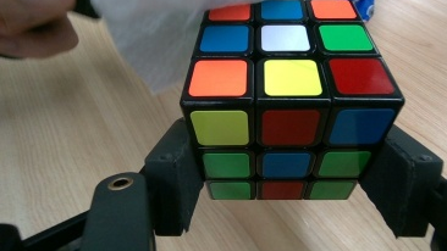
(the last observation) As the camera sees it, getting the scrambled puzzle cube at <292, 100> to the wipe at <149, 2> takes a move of 43 millimeters left, 33 millimeters up and 19 millimeters forward.
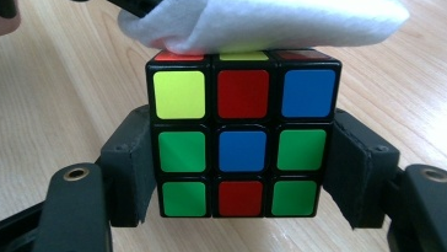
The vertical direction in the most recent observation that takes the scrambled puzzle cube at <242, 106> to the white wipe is up.
